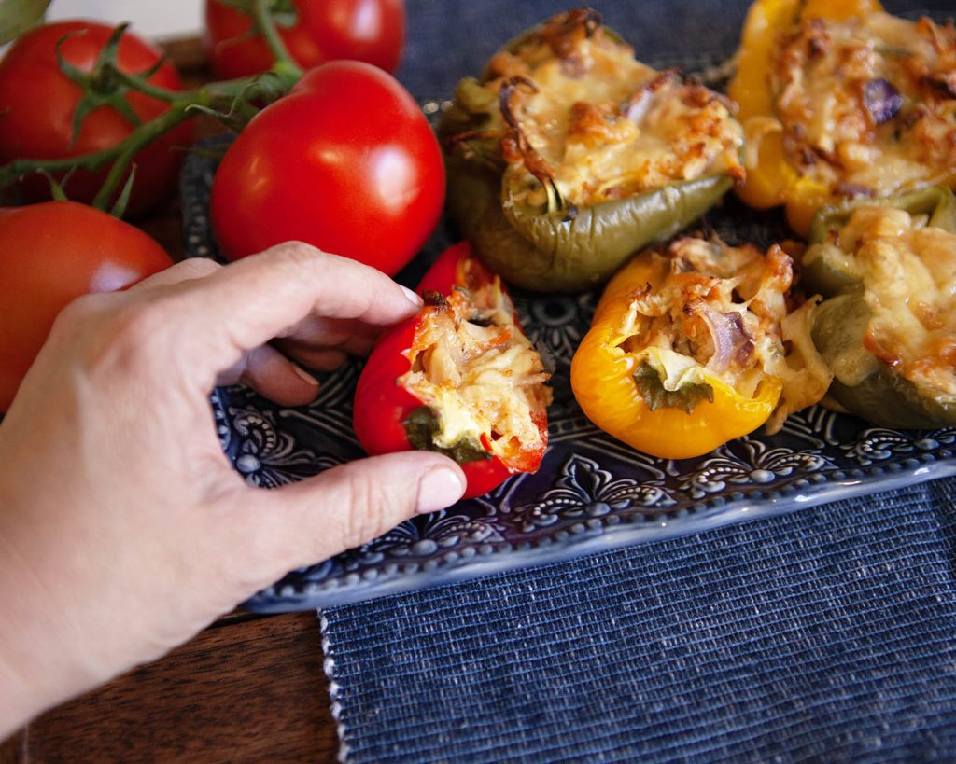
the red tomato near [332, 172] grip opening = 66 mm
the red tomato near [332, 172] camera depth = 375 mm
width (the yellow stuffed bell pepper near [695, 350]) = 70 mm
